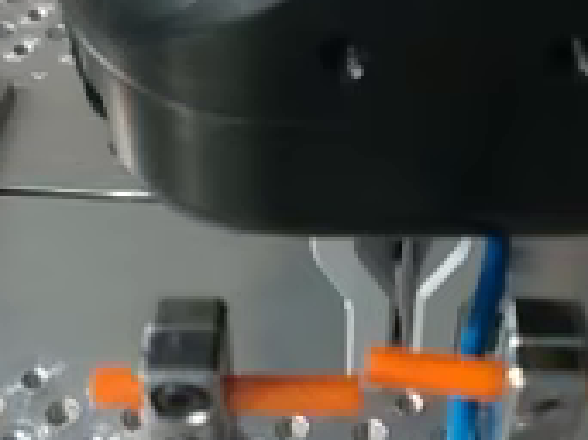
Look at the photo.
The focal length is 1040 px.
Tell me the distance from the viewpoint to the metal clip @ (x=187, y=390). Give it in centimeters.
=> 7.3 cm
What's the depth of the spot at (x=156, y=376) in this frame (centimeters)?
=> 7.2 cm
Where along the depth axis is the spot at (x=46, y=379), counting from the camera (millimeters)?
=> 280 mm
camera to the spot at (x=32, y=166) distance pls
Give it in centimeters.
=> 33.6 cm
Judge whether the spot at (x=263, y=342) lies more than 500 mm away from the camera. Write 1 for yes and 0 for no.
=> 0
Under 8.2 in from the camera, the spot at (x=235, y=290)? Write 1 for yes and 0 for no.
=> 0
